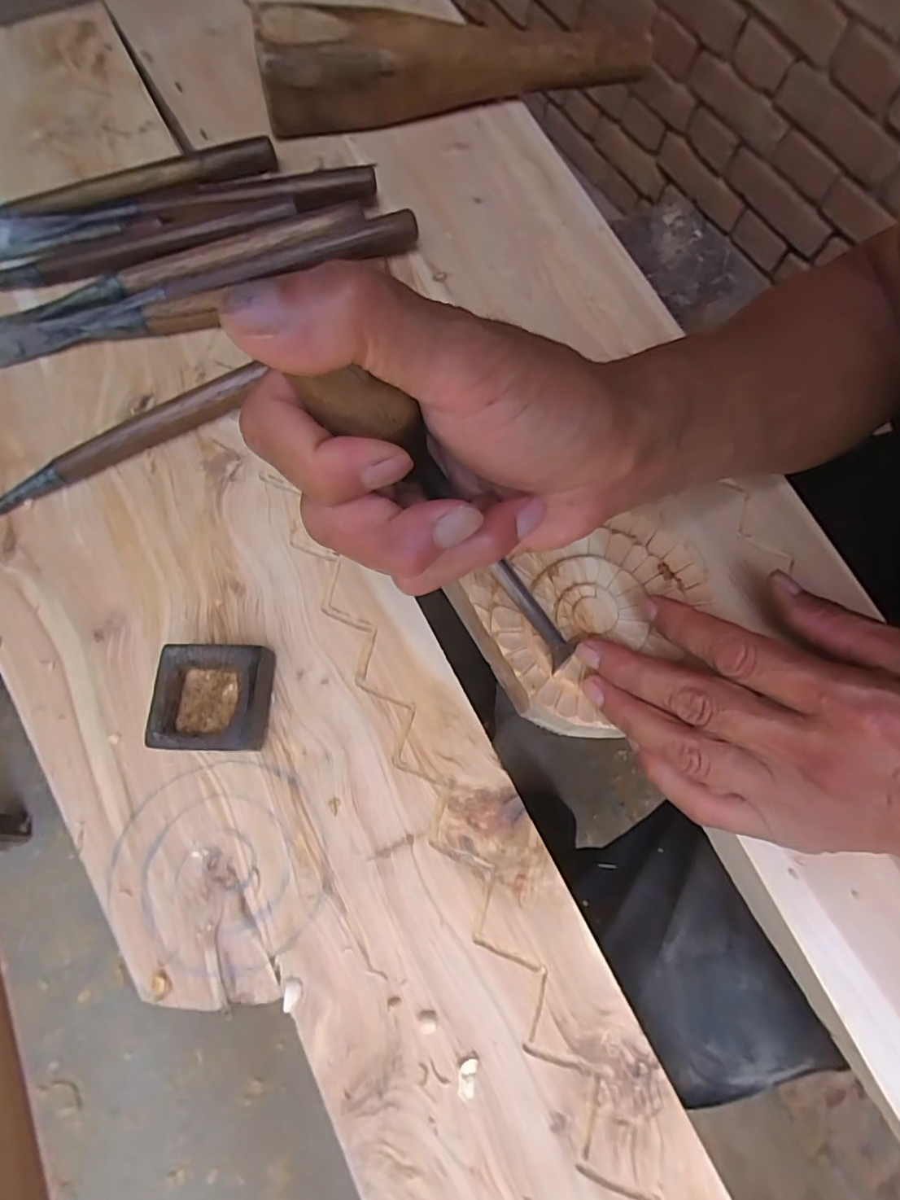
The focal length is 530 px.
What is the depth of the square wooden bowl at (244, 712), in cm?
25.1
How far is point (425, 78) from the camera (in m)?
0.350
